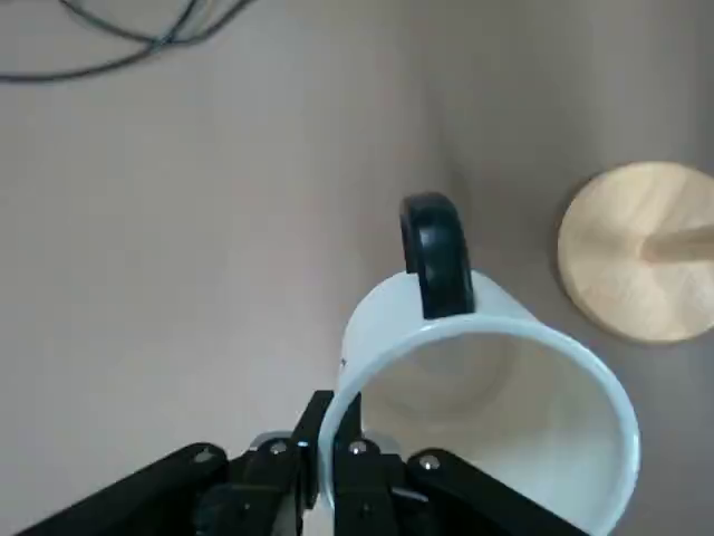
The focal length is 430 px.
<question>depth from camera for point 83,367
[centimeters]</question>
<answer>approximately 38.2 cm</answer>
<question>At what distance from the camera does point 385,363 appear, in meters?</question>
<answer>approximately 0.119 m</answer>
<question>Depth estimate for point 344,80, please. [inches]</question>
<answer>approximately 15.0 in</answer>
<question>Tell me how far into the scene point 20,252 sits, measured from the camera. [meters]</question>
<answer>approximately 0.389 m</answer>
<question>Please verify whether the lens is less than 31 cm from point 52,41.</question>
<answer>no</answer>
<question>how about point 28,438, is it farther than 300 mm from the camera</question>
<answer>yes</answer>
